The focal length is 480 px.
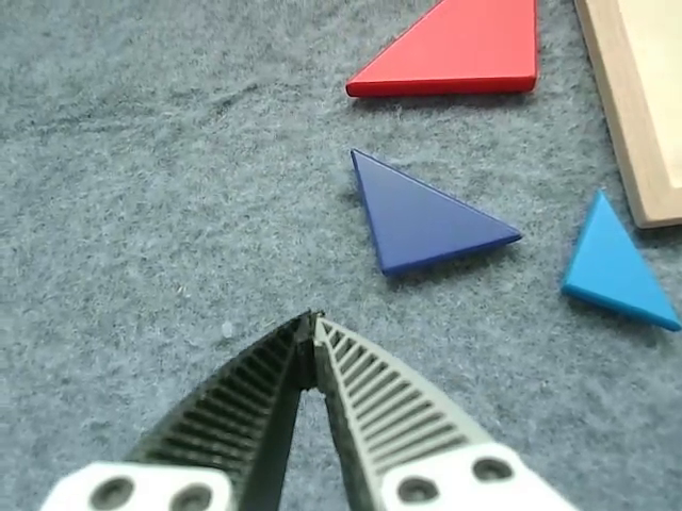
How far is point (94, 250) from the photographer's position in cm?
19.7

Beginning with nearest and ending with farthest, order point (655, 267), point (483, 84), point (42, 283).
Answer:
point (655, 267), point (483, 84), point (42, 283)

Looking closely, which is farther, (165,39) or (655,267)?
(165,39)

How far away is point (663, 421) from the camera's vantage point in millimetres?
141

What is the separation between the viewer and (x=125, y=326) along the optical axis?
185mm

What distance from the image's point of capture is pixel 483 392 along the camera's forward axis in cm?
15.3

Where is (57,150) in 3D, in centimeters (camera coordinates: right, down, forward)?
(-12.5, -4.7, 21.4)

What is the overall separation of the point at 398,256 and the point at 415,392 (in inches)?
2.77

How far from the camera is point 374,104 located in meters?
0.186

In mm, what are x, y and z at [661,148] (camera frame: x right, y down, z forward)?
(104, -35, 155)

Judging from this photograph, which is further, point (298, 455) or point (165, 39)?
point (165, 39)

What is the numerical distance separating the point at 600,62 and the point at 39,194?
0.229 meters

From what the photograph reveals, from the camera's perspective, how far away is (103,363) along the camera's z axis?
0.601 ft

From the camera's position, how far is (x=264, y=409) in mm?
94

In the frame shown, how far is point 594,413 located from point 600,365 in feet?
0.047

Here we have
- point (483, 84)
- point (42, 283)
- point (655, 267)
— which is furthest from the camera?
point (42, 283)

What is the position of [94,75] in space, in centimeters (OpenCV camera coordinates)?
(-11.2, -8.3, 22.0)

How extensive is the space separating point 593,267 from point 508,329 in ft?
0.103

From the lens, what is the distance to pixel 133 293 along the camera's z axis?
188 millimetres

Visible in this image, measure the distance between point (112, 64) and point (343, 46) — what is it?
10.7 cm

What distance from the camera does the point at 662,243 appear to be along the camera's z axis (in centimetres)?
15.3

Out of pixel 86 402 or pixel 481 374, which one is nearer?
pixel 481 374

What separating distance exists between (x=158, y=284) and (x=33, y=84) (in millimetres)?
125
